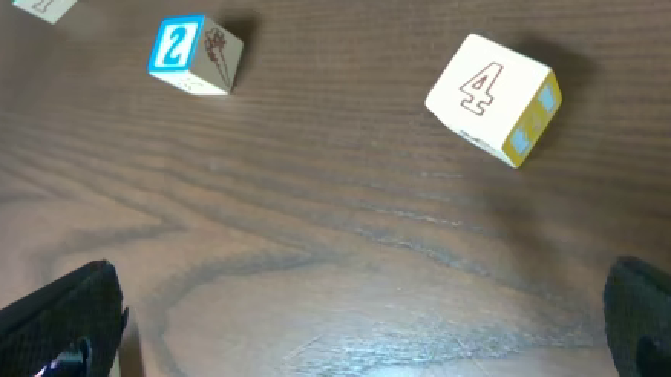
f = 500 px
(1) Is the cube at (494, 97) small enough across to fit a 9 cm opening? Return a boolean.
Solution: True
